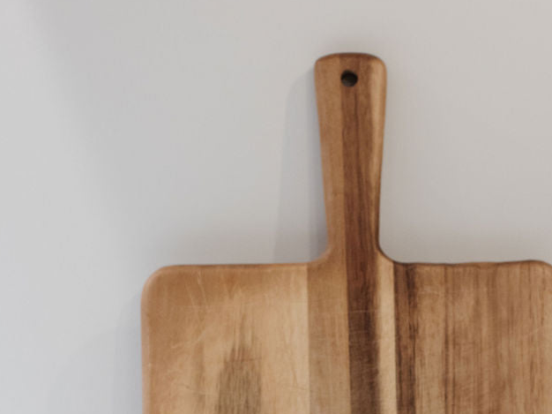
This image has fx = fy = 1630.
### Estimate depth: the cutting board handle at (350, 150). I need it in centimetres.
123 cm

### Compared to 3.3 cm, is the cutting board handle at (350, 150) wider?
yes

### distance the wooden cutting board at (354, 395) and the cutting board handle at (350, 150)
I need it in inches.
7 in

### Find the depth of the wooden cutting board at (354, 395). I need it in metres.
1.21 m

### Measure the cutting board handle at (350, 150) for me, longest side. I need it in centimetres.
16 cm

